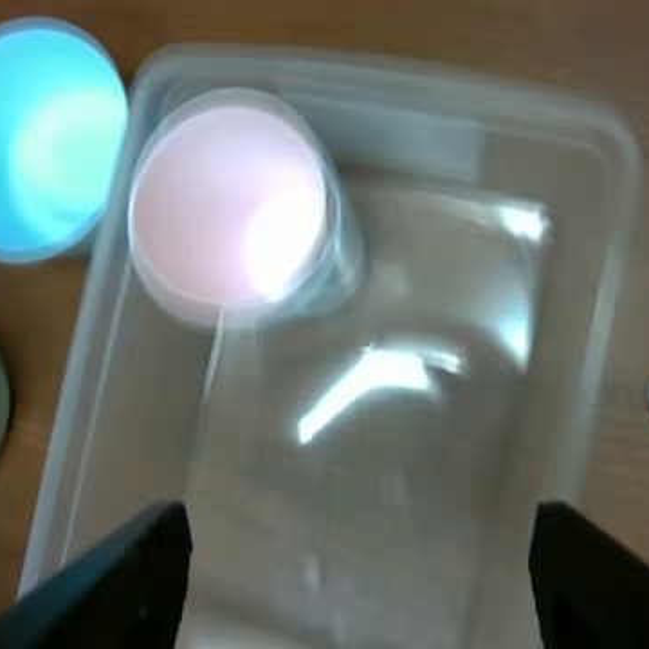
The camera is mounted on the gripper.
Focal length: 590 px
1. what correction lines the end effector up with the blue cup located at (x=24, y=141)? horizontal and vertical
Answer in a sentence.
Slide 19.4 centimeters left and 2.6 centimeters up.
